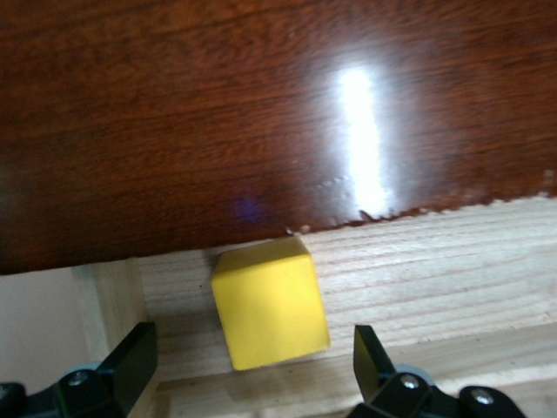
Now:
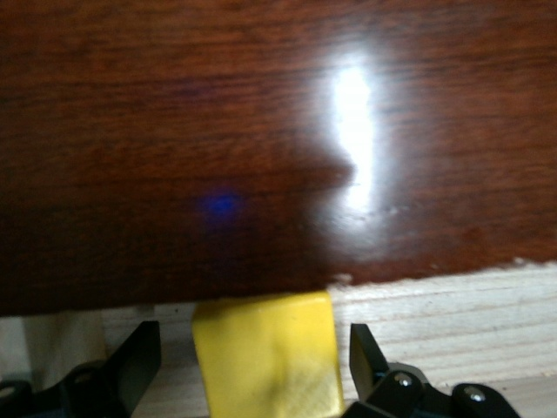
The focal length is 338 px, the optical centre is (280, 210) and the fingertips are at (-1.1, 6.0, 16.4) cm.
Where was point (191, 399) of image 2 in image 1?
[217, 357]
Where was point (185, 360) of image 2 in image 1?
[209, 326]
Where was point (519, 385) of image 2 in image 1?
[492, 337]
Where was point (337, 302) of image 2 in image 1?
[328, 273]
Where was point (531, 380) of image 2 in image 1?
[502, 332]
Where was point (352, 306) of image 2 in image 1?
[341, 276]
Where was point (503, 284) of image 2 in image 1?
[468, 251]
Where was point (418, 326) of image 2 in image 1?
[398, 290]
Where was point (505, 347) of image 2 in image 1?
[476, 305]
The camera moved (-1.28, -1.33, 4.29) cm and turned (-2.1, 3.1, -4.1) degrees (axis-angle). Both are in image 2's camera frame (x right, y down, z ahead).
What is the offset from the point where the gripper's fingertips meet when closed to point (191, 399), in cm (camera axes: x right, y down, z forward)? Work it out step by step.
Match in image 1: (217, 357)
Lens distortion: small
With the camera's turn undone = (217, 357) rotated by (2.1, -3.1, 4.1) degrees = (189, 339)
Parallax in y = 339 - 399 = -60 px
Pixels from centre = 339 - 210 = 129 px
Depth = (focal length × move down - pixels from centre × move ahead) / parallax = (338 × (-1.33) - 129 × 4.29) / (-60) = (-449.54 - 553.41) / (-60) = -1002.95 / (-60) = 16.7 cm
Right of the camera = (x - centre x) × depth / focal length = (191 - 280) × 16.7 / 338 = -4.4 cm
Down from the camera = (y - centre y) × depth / focal length = (399 - 210) × 16.7 / 338 = 9.3 cm
Offset = (right, down, depth) - fingertips = (-4.4, 9.3, 16.7) - (-1.1, 6.0, 16.4) = (-3.3, 3.3, 0.3) cm
Would the fingertips close on that exact spot? no
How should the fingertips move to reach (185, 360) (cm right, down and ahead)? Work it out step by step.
Match in image 1: (209, 326)
Lens distortion: small
With the camera's turn undone = (209, 326) rotated by (2.1, -3.1, 4.1) degrees = (183, 308)
Parallax in y = 308 - 360 = -52 px
Pixels from centre = 308 - 210 = 98 px
Depth = (focal length × move down - pixels from centre × move ahead) / parallax = (338 × (-1.33) - 98 × 4.29) / (-52) = (-449.54 - 420.42) / (-52) = -869.96 / (-52) = 16.7 cm
Right of the camera = (x - centre x) × depth / focal length = (185 - 280) × 16.7 / 338 = -4.7 cm
Down from the camera = (y - centre y) × depth / focal length = (360 - 210) × 16.7 / 338 = 7.4 cm
Offset = (right, down, depth) - fingertips = (-4.7, 7.4, 16.7) - (-1.1, 6.0, 16.4) = (-3.6, 1.4, 0.3) cm
Would the fingertips close on that exact spot? maybe
